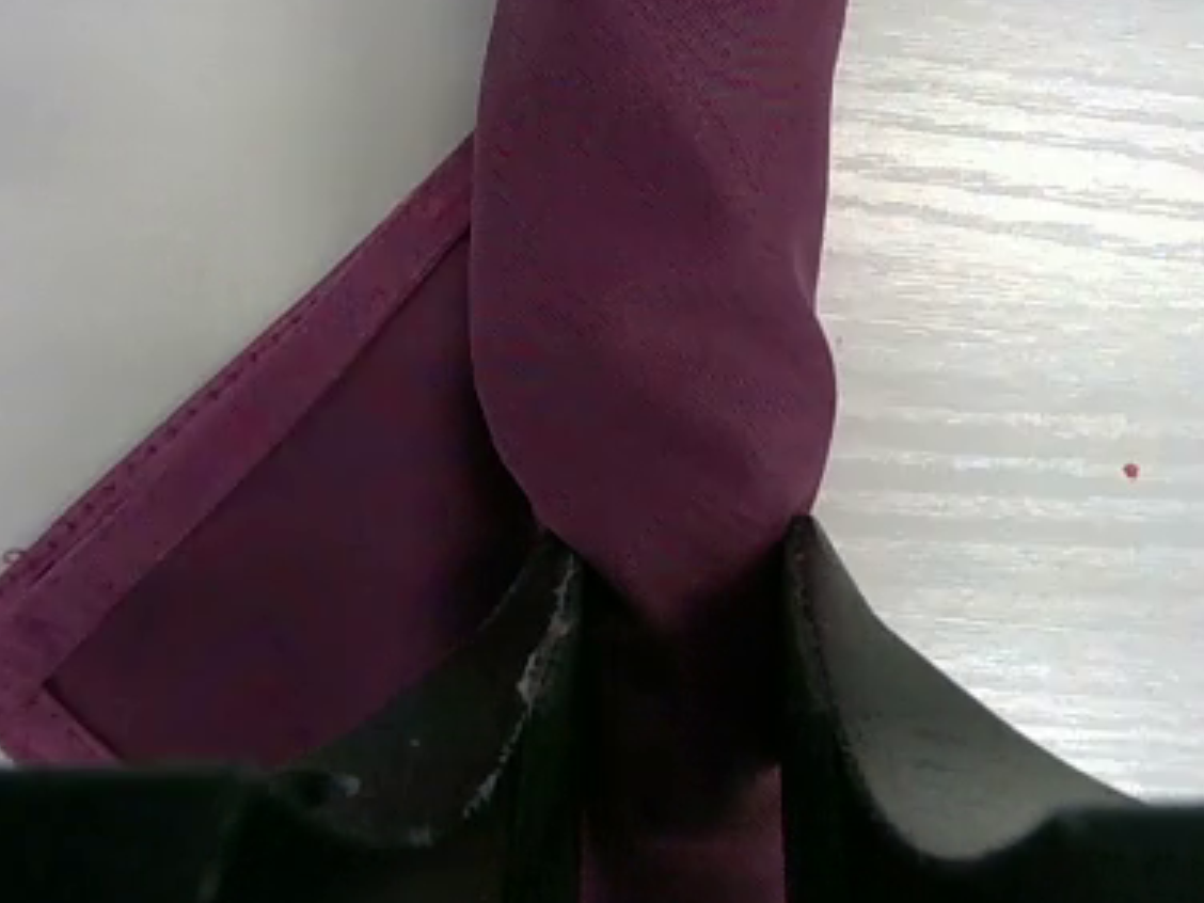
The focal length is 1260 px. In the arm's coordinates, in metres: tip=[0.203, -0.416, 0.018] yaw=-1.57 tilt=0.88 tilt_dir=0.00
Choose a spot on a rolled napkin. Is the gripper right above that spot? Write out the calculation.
Rolled napkin: at (654, 196)
Spot straight below the gripper: (682, 549)
Offset right in the picture: about -0.003 m
Offset up in the picture: about 0.038 m
Picture right, in the arm's axes = (cos(yaw), sin(yaw)) = (cos(-1.57), sin(-1.57)) = (0.001, -1.000)
Picture up, in the arm's axes = (-sin(yaw), cos(yaw)) = (1.000, 0.001)
Move = offset right * picture right + offset up * picture up = -0.003 * (0.001, -1.000) + 0.038 * (1.000, 0.001) = (0.038, 0.003) m
Target = tip + move = (0.203, -0.416) + (0.038, 0.003) = (0.241, -0.413) m
Distance to move = sqrt(0.038^2 + 0.003^2) = 0.038 m
Lined up (within 0.02 m)? 0.038 >= 0.02, so no
